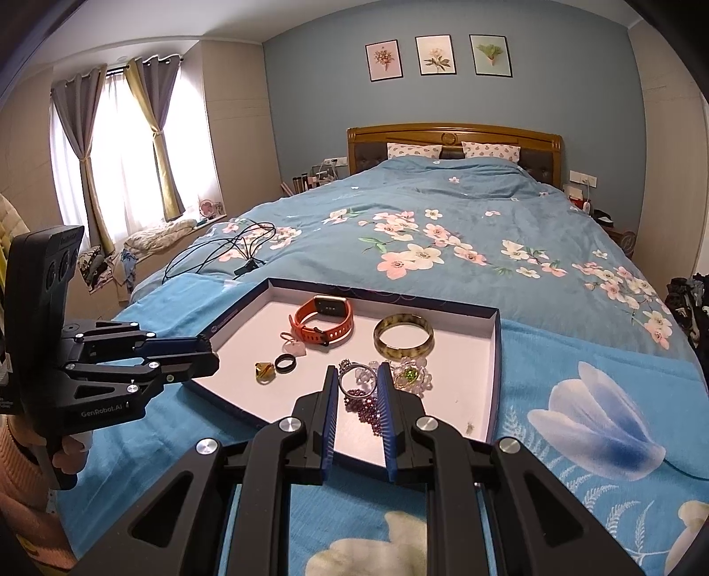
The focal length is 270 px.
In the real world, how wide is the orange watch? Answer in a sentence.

I'd say 7.0 cm.

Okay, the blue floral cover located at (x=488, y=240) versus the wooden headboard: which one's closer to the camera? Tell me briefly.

Going with the blue floral cover.

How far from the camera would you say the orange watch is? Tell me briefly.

Around 31.8 cm.

